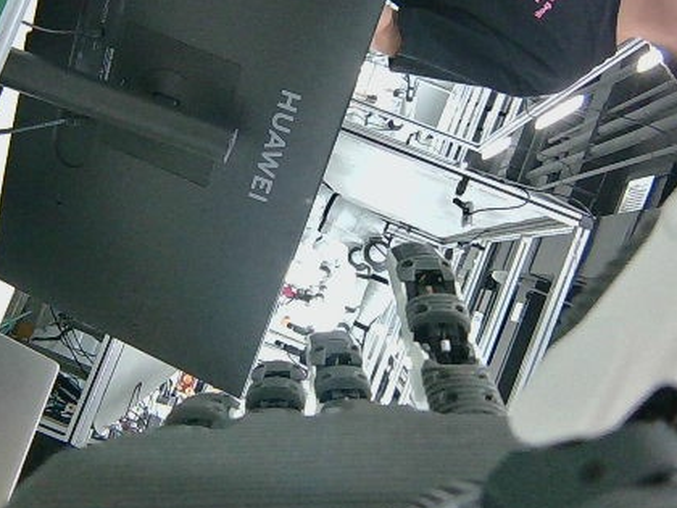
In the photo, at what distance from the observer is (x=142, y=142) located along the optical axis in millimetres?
705

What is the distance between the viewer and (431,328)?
19.7cm

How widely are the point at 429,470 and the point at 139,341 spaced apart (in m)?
0.748

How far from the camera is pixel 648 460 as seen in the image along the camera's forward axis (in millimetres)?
69

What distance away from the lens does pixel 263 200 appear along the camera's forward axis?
2.295 feet

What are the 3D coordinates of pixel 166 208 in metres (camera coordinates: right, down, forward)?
(-0.168, -0.044, 0.723)

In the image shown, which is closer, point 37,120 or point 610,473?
point 610,473

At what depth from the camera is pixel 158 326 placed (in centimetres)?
78.3

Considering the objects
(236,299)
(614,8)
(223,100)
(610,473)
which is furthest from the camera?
(614,8)

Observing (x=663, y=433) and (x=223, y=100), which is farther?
(x=223, y=100)

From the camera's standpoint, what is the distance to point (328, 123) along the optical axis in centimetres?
66.4

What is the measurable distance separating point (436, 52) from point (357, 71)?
62.9 centimetres

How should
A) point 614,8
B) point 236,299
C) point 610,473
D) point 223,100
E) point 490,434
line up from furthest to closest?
1. point 614,8
2. point 236,299
3. point 223,100
4. point 490,434
5. point 610,473

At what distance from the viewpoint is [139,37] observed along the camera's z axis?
68.2cm

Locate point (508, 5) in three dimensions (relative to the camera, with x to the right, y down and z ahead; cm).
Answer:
(27.3, -39.9, 120.6)

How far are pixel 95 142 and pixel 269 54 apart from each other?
7.84 inches

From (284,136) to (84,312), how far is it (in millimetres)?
310

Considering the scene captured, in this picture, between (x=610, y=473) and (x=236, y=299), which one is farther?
(x=236, y=299)

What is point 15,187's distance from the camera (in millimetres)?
763

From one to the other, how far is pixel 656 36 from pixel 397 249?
3.985 ft

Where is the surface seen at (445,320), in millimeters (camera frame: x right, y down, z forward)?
(28, 17, 200)

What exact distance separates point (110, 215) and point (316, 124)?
0.237 meters

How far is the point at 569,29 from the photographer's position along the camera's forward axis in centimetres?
124.5
